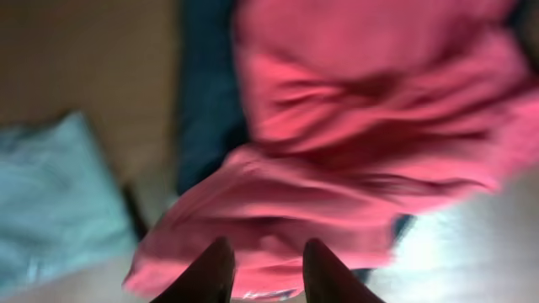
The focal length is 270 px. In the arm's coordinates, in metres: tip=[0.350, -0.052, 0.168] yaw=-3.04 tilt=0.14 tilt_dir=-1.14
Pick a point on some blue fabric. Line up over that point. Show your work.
Blue fabric: pixel (66, 230)
Where the gripper would land: (275, 140)
Offset right in the image ≈ -0.245 m
Offset up in the image ≈ -0.122 m
Image right, in the arm's axes = (cos(yaw), sin(yaw)) = (cos(-3.04), sin(-3.04)) = (-0.995, -0.101)
Image up, in the arm's axes = (-sin(yaw), cos(yaw)) = (0.101, -0.995)
Move = offset right · image right + offset up · image up = -0.245 · (-0.995, -0.101) + (-0.122) · (0.101, -0.995) = (0.231, 0.146) m
New position = tip + move = (0.350, -0.052) + (0.231, 0.146) = (0.581, 0.094) m
Distance to move = √(0.231² + 0.146²) = 0.273 m
Lined up before the move (within 0.02 m)? 0.273 ≥ 0.02, so no
